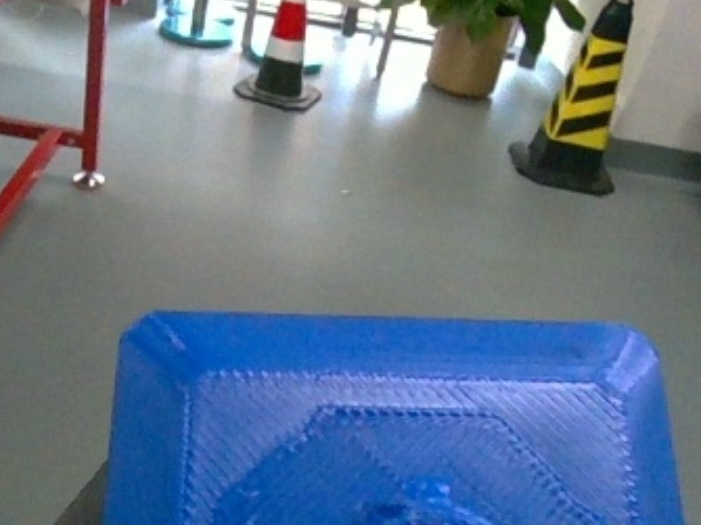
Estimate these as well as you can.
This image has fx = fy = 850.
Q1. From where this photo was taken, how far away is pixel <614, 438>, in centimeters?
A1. From the viewpoint of this photo, pixel <614, 438> is 6.8 cm away.

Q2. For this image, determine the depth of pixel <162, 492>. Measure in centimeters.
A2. From the lens, pixel <162, 492> is about 6.3 cm away.

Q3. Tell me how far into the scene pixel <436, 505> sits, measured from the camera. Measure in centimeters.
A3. Measured from the camera, pixel <436, 505> is 6.5 cm away.

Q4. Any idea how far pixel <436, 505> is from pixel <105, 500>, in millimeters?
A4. The distance of pixel <436, 505> from pixel <105, 500> is about 26 mm.

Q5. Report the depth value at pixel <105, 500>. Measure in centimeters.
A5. Pixel <105, 500> sits 6.7 cm from the camera.

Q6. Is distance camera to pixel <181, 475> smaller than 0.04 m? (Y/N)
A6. N

